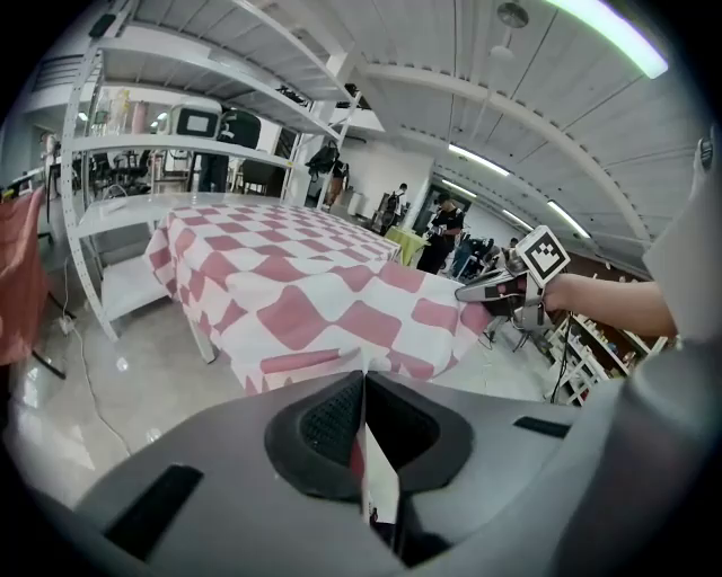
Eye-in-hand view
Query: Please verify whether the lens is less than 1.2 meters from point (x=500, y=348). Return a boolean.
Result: False
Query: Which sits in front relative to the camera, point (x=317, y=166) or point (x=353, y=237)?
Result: Point (x=353, y=237).
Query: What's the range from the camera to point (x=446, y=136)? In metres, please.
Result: 2.68 meters.
